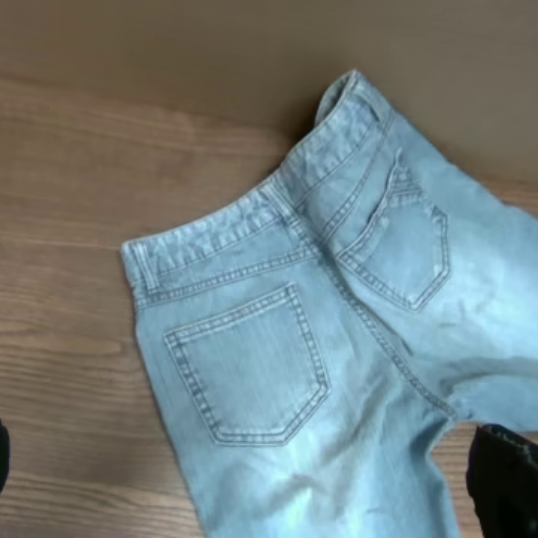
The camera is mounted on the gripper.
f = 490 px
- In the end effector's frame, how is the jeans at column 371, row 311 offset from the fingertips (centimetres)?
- Right: 12.8 centimeters, down: 17.7 centimeters, forward: 34.5 centimeters
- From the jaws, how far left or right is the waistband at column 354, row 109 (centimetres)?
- Right: 9.3 centimeters
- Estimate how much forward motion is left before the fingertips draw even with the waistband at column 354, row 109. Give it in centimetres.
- About 34.9 centimeters
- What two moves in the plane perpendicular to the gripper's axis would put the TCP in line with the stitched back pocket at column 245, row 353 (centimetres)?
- Right: 0.3 centimeters, down: 20.5 centimeters
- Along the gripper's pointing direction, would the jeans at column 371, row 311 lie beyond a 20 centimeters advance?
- Yes
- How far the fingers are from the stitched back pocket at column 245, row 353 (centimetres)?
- About 37.5 centimeters
